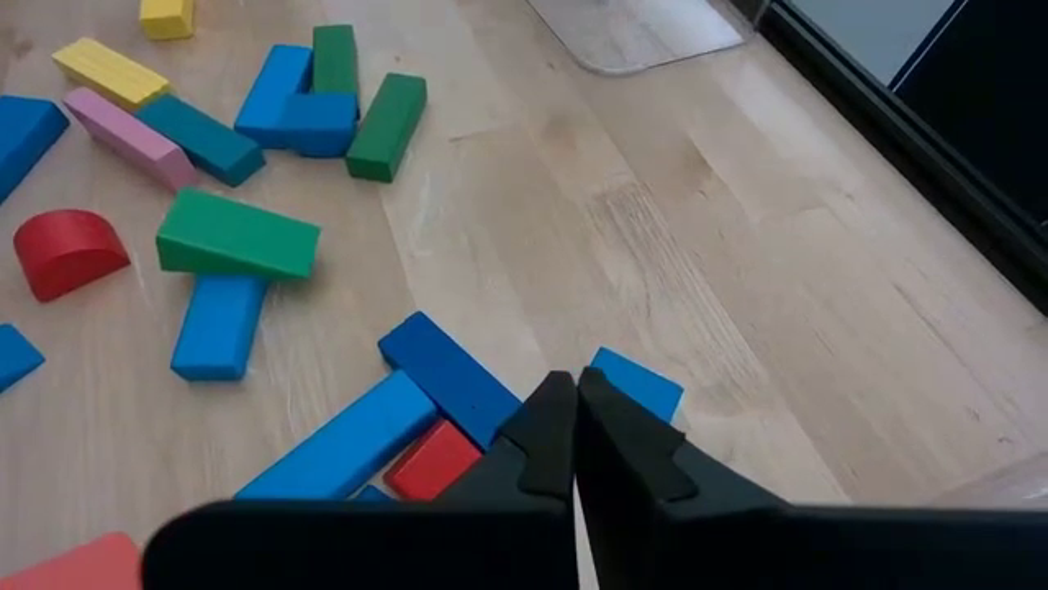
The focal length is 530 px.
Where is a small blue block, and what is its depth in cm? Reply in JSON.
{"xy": [216, 338], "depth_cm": 21.9}
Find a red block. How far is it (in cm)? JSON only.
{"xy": [71, 253], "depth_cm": 22.9}
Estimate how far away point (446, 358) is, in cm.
22.2
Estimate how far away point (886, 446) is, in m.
0.228
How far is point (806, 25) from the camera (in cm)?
37.0
